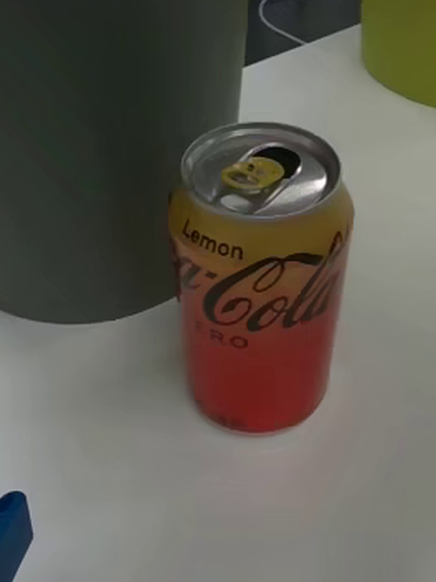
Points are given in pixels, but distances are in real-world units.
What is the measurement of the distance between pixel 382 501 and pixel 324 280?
0.104 metres

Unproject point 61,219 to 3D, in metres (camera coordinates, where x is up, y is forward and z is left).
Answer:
(0.030, 0.284, 0.066)

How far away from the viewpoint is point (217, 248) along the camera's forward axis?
0.684ft

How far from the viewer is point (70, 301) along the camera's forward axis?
325 mm

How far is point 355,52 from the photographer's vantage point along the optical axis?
0.534m

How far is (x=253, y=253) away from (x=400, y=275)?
0.172 meters

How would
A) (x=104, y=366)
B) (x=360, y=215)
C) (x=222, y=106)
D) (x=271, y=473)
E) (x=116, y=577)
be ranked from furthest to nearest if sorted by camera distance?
(x=360, y=215), (x=104, y=366), (x=222, y=106), (x=271, y=473), (x=116, y=577)

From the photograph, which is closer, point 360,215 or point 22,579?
point 22,579

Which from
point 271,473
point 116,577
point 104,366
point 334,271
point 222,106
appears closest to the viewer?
point 334,271

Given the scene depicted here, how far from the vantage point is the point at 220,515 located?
260 millimetres

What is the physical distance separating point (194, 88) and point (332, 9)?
2352 millimetres

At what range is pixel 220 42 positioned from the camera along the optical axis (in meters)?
0.267

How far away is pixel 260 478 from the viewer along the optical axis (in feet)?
0.888

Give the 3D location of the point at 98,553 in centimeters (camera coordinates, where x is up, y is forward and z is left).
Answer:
(-10.2, 25.2, 4.7)

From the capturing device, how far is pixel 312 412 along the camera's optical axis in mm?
291

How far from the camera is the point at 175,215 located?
0.721 feet

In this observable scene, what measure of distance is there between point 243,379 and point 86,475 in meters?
0.083

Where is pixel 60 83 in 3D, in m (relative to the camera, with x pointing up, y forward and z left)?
(0.072, 0.236, 0.055)

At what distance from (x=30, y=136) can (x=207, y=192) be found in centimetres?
8.1

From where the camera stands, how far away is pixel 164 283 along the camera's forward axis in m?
0.335

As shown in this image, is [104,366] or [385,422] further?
[104,366]

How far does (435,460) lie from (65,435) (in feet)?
0.534
